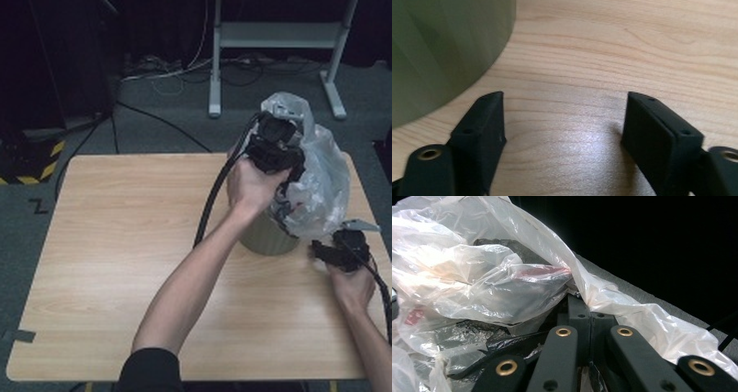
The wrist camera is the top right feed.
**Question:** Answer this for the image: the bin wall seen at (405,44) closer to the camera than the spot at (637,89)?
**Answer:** Yes.

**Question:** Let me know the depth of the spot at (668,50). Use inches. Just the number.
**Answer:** 5.6

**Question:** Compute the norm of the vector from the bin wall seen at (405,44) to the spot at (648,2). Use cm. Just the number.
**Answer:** 14.5

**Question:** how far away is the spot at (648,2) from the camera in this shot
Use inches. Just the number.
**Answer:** 6.4

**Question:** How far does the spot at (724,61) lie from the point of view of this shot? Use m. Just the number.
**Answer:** 0.141

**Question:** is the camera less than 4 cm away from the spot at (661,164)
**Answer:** No.

